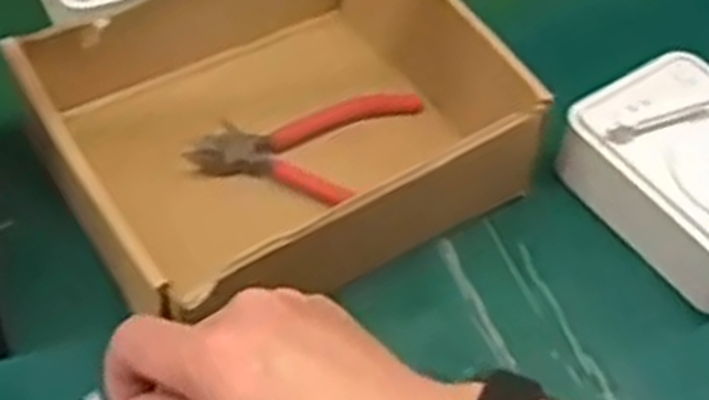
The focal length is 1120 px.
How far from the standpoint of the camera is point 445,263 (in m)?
0.56

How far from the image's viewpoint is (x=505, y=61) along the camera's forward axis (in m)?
0.56

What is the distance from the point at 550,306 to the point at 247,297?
0.19 m

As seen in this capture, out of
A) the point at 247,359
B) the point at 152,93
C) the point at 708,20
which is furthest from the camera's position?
the point at 708,20

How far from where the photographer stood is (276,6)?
0.63 m

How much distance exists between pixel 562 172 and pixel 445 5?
109 millimetres

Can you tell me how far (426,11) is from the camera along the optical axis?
1.982 ft

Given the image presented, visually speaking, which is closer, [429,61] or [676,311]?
[676,311]

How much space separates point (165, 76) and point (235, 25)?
0.164ft

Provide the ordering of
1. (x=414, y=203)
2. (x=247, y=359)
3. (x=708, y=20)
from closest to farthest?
(x=247, y=359)
(x=414, y=203)
(x=708, y=20)

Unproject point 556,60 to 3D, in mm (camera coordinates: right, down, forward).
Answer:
(186, -129, 1025)

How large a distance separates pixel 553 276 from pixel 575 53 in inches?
19.78

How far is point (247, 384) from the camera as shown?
0.40 m

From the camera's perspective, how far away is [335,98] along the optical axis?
2.044 feet

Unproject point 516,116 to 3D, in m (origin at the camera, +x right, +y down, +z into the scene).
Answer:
(0.078, -0.040, 0.537)

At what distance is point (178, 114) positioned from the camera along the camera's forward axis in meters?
0.60

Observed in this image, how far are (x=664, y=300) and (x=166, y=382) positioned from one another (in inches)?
10.44

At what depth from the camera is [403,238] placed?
534 millimetres

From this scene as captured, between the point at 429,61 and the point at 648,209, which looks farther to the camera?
the point at 429,61

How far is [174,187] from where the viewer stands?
0.57m

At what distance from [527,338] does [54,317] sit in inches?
8.79

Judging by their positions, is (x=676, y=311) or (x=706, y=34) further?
(x=706, y=34)

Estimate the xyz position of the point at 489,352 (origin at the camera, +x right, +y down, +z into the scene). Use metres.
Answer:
(0.064, 0.072, 0.530)
